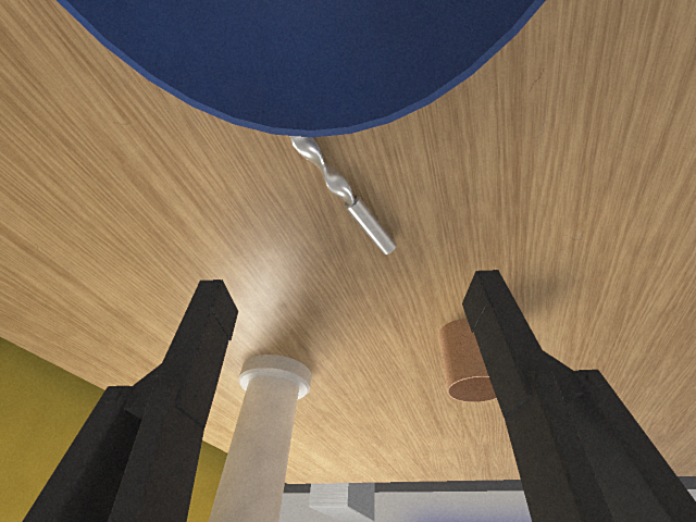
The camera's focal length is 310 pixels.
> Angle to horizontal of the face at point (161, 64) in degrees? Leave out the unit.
74
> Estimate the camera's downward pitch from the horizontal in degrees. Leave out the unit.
46
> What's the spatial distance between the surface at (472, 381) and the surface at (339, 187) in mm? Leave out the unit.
237
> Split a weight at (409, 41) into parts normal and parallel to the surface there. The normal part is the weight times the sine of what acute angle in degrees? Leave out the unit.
41
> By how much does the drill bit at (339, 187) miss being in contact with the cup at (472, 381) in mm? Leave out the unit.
121
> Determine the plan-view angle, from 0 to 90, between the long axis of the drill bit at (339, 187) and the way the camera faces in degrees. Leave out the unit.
39
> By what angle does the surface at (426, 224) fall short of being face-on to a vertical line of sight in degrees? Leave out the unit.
0
